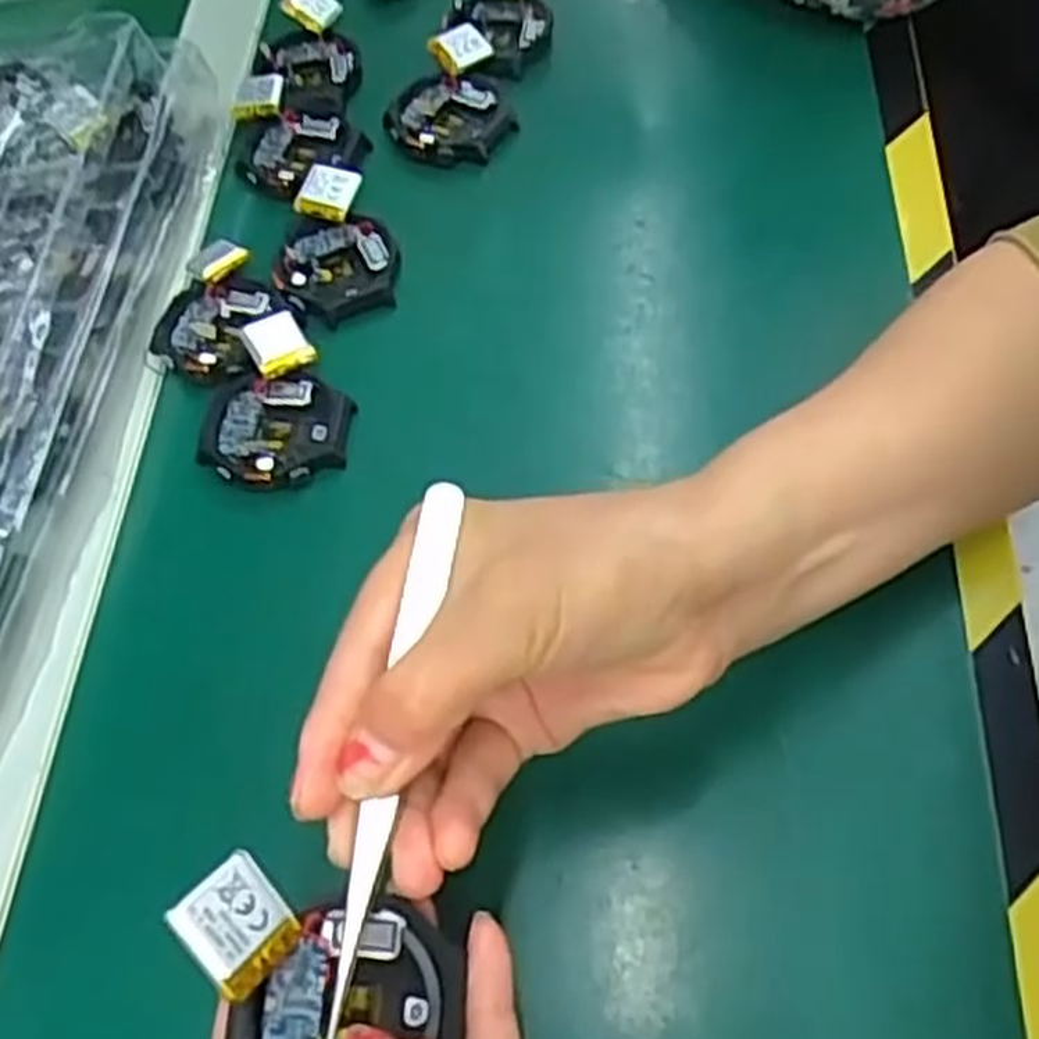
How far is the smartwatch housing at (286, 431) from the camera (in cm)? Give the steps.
Edge pixels: (200, 429), (351, 429)
Physical size ~ 5.4 cm
Size in the image = 351 - 200 = 151 px
Focal length ~ 1110 px
Depth = focal length * physical size / size in the image = 1110 * 5.4 / 151 = 39.7 cm
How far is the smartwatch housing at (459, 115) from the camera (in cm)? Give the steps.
Edge pixels: (382, 121), (518, 121)
Physical size ~ 5.8 cm
Size in the image = 518 - 382 = 136 px
Depth = focal length * physical size / size in the image = 1110 * 5.8 / 136 = 47.3 cm
